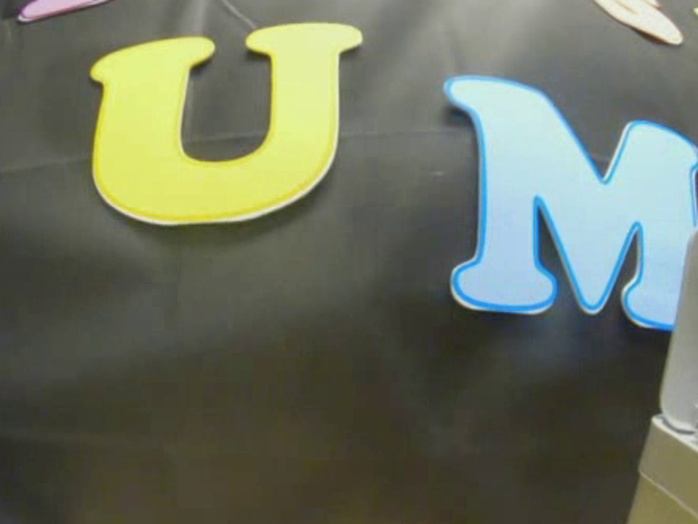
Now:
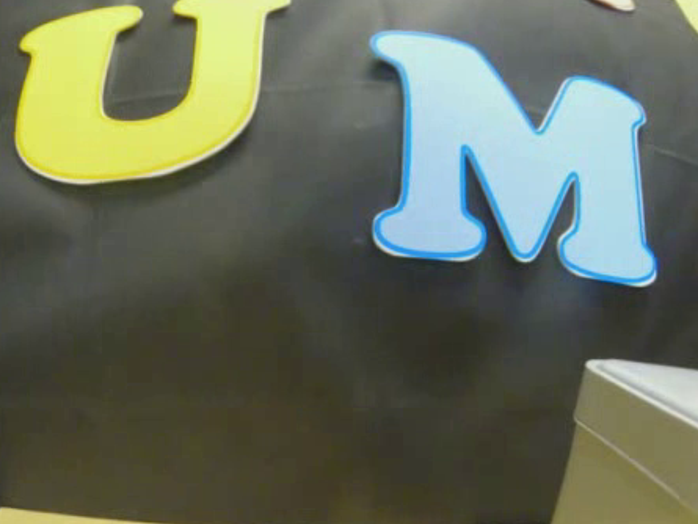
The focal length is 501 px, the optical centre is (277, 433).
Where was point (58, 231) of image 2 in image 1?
[138, 270]
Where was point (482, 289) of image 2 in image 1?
[551, 340]
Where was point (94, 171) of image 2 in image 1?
[176, 213]
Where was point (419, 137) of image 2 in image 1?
[494, 188]
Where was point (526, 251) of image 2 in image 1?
[593, 303]
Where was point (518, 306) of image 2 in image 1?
[584, 357]
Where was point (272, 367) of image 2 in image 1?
[349, 413]
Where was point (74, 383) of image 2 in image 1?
[152, 421]
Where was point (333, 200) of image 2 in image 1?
[409, 248]
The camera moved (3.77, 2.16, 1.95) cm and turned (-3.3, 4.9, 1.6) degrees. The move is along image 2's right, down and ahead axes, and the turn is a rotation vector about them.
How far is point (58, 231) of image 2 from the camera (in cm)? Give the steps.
Match in image 1: (138, 270)
Lens distortion: too large to triangulate
Estimated depth ≈ 49.3 cm
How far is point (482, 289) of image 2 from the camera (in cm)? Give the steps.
Match in image 1: (551, 340)
Lens distortion: too large to triangulate
Estimated depth ≈ 49.8 cm
